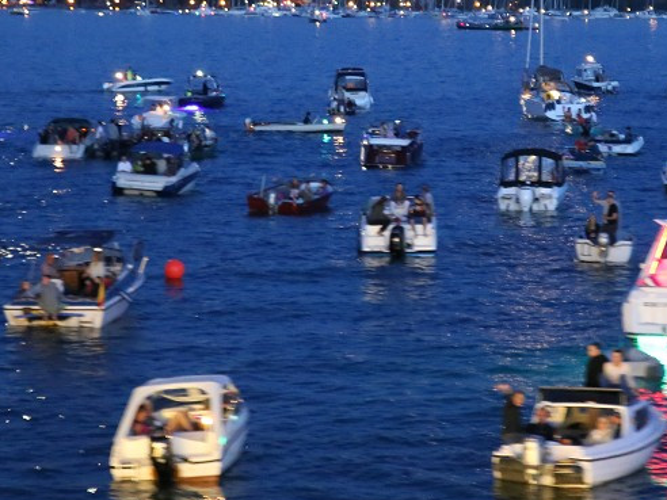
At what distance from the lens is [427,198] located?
136 feet

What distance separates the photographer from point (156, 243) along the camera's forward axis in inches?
1720

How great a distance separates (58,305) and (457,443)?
11.1 meters

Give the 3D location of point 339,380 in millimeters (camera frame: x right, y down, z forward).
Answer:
(124, 2450, 27651)

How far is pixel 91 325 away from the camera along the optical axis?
31.3 metres

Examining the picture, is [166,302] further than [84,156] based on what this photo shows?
No

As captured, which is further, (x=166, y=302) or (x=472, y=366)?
(x=166, y=302)

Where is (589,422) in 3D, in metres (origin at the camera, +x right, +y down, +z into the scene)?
(3.68, 2.48, 20.88)

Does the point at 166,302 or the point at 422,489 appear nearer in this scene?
the point at 422,489

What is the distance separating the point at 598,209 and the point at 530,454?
29.9 m

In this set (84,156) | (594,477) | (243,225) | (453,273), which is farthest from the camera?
(84,156)

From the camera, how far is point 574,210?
48843 mm

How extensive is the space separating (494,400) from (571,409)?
16.1 ft

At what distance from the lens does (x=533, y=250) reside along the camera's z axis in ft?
136

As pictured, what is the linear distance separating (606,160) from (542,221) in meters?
18.4

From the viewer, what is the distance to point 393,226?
39.7 m

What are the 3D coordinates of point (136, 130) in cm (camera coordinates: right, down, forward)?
(-922, -561, 6885)

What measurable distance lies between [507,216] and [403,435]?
24.4 metres

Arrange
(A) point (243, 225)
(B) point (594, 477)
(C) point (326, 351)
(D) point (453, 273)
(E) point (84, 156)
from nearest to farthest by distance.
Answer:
(B) point (594, 477) < (C) point (326, 351) < (D) point (453, 273) < (A) point (243, 225) < (E) point (84, 156)

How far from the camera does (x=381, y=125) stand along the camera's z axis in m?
65.3

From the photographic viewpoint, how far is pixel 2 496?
841 inches

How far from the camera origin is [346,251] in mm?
41507

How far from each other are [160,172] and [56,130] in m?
13.7
